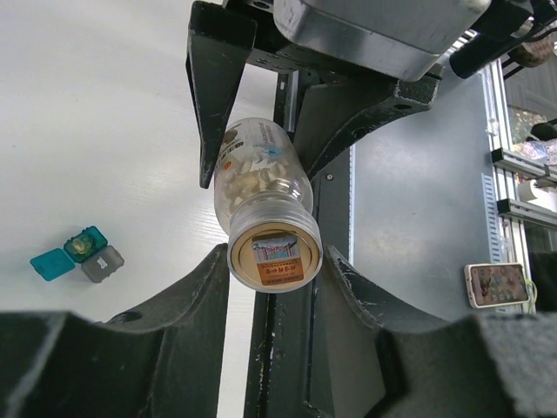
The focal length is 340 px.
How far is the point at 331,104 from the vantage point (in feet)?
0.599

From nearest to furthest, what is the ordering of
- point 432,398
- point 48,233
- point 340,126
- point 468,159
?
point 432,398, point 340,126, point 48,233, point 468,159

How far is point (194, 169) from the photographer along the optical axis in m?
0.475

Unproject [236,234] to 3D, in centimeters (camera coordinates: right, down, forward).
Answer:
(-1.8, 0.9, 13.6)

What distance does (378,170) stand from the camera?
0.615 m

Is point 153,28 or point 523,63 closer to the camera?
point 153,28

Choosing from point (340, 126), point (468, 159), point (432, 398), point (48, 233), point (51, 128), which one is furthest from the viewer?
point (468, 159)

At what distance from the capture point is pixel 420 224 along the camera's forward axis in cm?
62.5

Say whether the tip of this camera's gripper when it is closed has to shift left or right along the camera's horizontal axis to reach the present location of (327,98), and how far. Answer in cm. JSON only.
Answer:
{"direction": "right", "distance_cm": 2.7}

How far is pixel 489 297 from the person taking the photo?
0.634m

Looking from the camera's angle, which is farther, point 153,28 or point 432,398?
point 153,28

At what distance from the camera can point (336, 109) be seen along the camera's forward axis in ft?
0.573

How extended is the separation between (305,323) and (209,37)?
10.0cm

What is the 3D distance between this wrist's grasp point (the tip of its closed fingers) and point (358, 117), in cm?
7.4

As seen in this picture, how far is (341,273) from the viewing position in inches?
4.41

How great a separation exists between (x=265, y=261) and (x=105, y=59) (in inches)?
17.90

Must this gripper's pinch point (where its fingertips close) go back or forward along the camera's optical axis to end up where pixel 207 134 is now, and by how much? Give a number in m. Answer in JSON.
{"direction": "forward", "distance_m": 0.027}

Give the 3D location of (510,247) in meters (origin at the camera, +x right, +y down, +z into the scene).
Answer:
(0.487, 0.077, 0.717)

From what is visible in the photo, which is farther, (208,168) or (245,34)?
(208,168)

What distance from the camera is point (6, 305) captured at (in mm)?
355

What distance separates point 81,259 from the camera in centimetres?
37.7

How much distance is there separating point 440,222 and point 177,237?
0.487 meters

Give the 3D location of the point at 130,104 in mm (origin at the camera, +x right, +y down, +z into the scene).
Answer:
(-206, -145, 459)

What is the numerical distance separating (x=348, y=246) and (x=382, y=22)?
0.488 metres

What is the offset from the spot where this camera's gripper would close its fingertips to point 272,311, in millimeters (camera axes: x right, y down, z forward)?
(-10, 122, 326)

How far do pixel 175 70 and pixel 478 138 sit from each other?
2.162 ft

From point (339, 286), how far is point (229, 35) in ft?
0.302
